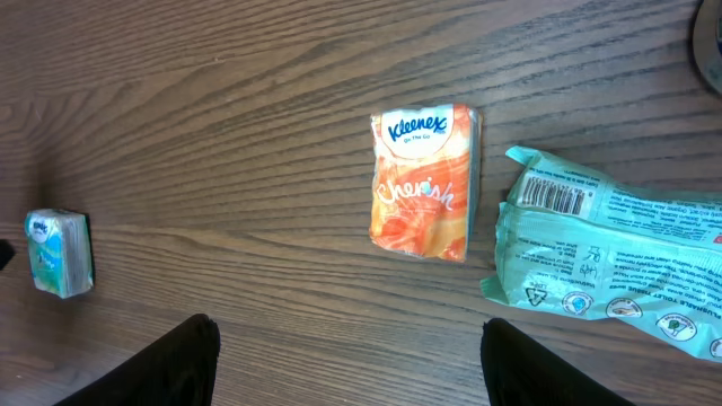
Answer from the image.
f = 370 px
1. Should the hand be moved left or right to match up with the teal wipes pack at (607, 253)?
right
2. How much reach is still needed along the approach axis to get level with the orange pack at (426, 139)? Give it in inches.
~3.9 in
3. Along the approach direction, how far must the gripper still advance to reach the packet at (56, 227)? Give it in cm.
~20.6 cm
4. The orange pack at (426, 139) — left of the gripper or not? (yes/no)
no
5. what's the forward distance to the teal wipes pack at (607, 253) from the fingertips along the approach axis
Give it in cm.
~6.2 cm
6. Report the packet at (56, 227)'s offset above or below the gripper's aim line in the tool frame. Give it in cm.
8.2 cm down
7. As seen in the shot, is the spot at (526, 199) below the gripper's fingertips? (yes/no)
no
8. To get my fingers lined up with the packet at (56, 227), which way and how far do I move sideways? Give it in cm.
26.6 cm to the left
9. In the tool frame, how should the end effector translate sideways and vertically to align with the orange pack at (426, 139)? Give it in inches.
1.3 in to the right, then 1.0 in up
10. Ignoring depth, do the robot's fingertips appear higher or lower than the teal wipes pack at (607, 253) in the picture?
lower
